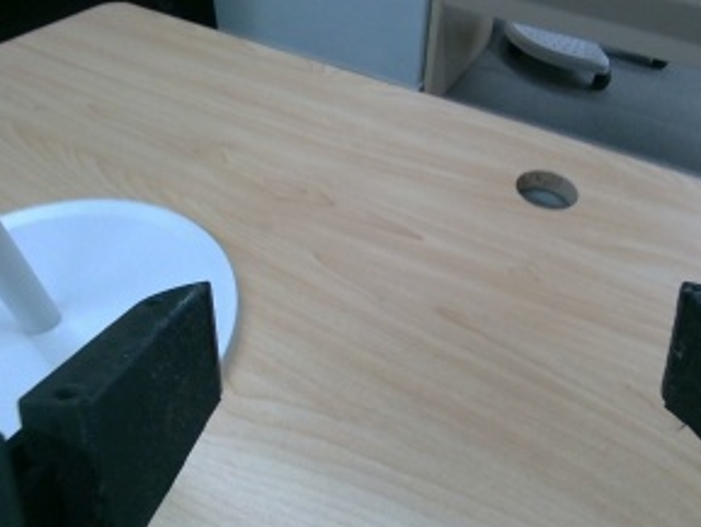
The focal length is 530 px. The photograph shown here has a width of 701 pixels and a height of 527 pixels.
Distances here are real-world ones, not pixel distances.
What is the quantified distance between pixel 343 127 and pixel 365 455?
0.296 m

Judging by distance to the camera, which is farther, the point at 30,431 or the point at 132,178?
the point at 132,178

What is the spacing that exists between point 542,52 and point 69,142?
164.2cm

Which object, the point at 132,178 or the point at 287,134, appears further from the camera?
the point at 287,134

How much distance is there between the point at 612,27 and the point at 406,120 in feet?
3.342

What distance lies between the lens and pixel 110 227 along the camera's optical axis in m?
0.357

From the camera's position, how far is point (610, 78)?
5.694 ft

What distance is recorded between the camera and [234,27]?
5.913 ft

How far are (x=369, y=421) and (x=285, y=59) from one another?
0.414 metres

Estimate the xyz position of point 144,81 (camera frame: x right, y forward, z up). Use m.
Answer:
(-0.192, 0.514, 0.171)

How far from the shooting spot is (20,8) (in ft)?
5.164

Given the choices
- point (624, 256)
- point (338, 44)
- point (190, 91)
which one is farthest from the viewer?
point (338, 44)

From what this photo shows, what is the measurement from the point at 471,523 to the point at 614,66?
204.3 centimetres

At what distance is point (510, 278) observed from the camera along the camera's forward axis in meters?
0.341

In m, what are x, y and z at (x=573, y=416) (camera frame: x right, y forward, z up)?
(0.120, 0.271, -0.082)

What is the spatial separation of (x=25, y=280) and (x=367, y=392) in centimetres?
18.1

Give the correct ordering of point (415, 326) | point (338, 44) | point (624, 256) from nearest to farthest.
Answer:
point (415, 326), point (624, 256), point (338, 44)

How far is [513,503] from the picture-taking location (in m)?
0.241

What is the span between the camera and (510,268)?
347 millimetres

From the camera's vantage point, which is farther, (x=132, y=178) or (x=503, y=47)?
(x=503, y=47)

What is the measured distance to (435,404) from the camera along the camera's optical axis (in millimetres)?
278

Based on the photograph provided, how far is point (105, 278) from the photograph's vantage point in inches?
12.83

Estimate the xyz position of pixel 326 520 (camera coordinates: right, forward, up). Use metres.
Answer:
(-0.010, 0.238, -0.116)
